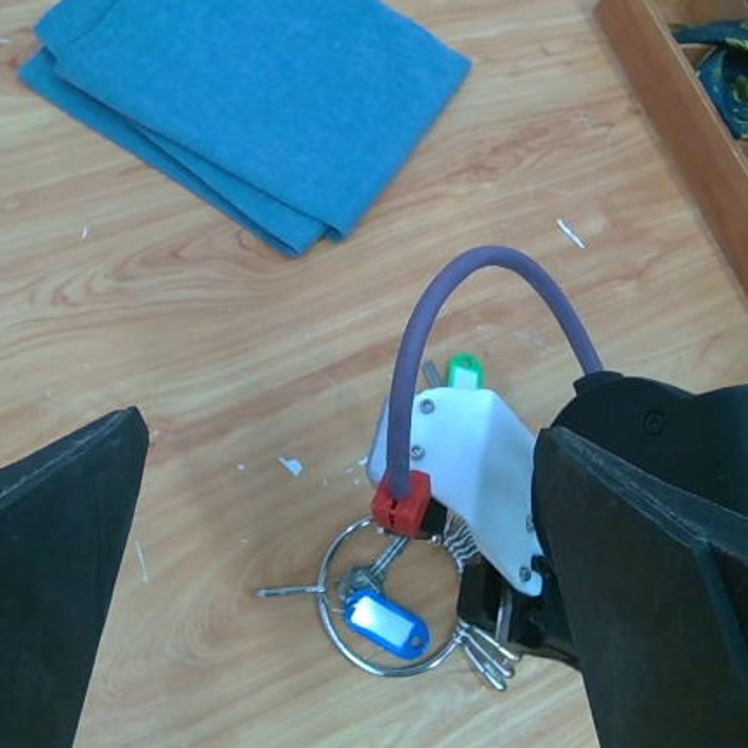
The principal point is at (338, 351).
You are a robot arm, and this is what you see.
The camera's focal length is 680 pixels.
Give the vector from the gripper fingertips to the blue-tagged key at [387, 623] in cm, in the camera frame with x forward, y left, z up.
20.2, -2.6, -12.3
